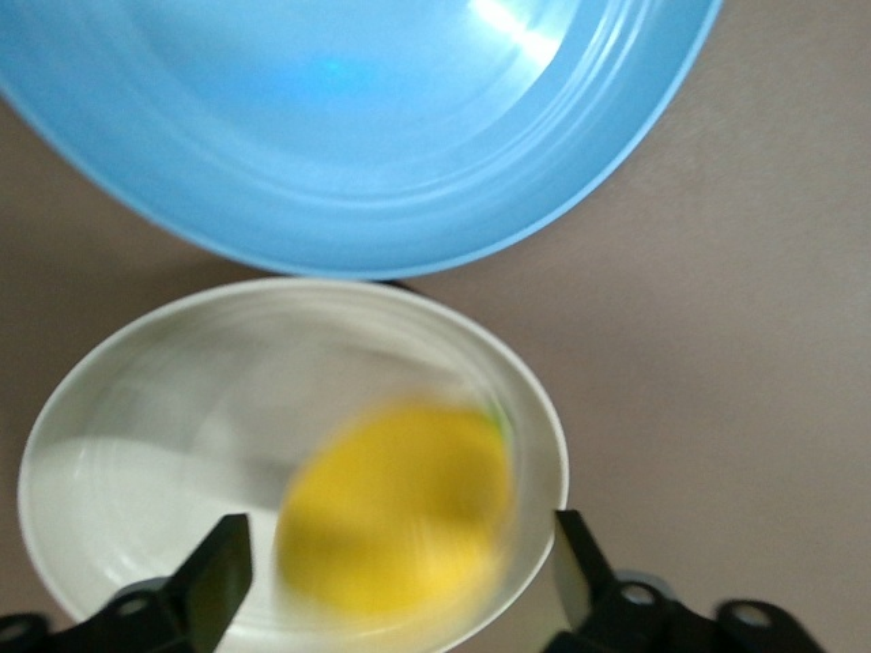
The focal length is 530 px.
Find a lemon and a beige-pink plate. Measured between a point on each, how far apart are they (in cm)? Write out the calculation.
Lemon: pixel (398, 506), depth ≈ 19.4 cm
Beige-pink plate: pixel (123, 449), depth ≈ 19.0 cm
Difference in the image plane ≈ 10.2 cm
Depth difference = 19.4 − 19.0 = 0.4 cm
Total distance = √(difference in the image plane² + depth difference²) = √(10.2² + 0.4²) = 10.2 cm
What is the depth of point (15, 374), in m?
0.189
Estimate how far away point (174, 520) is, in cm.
20.7
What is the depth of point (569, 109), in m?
0.168
